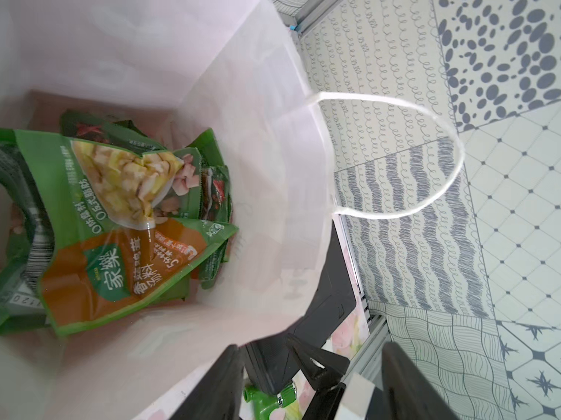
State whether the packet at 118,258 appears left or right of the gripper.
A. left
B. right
A
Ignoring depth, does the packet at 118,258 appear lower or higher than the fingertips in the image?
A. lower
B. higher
B
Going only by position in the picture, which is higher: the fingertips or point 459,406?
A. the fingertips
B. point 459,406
A
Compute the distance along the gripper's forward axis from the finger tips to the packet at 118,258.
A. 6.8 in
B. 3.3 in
B
